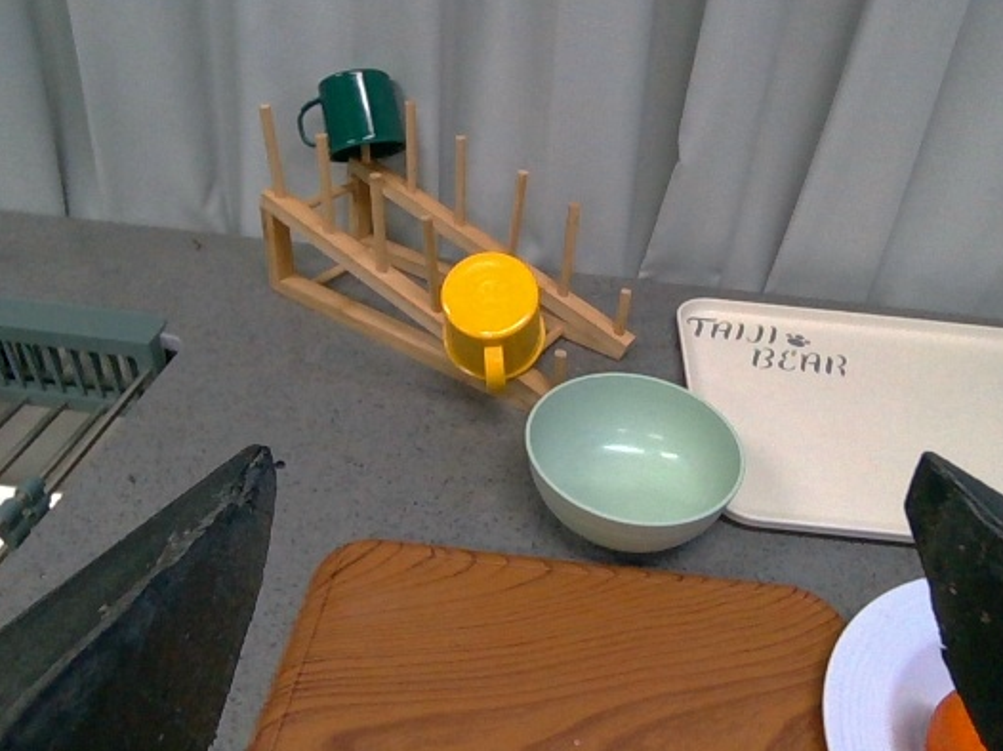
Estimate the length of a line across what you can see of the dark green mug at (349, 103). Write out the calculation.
True span ~ 7.7 cm
Edge pixels: (348, 71), (353, 159)
Apparent span = sqrt((353 - 348)**2 + (159 - 71)**2) = 88 px
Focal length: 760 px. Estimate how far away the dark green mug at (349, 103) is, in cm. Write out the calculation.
Distance = focal length * true span / apparent span = 760 * 7.7 / 88 = 66.5 cm
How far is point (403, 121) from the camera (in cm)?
70.9
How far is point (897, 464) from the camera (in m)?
0.56
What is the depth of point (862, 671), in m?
0.38
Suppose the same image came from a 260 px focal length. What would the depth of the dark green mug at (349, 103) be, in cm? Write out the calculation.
Distance = focal length * true span / apparent span = 260 * 7.7 / 88 = 22.8 cm
